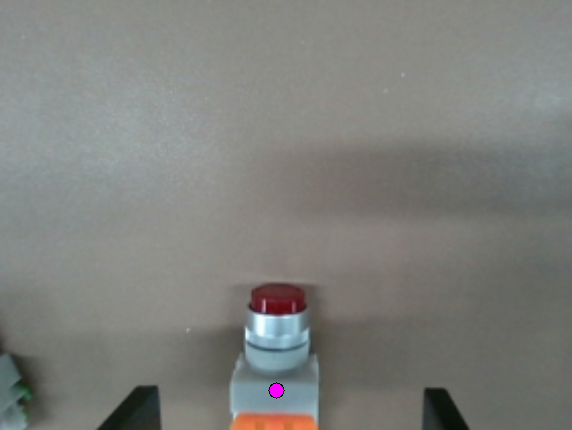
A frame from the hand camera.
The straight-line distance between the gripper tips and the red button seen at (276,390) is 2 cm.
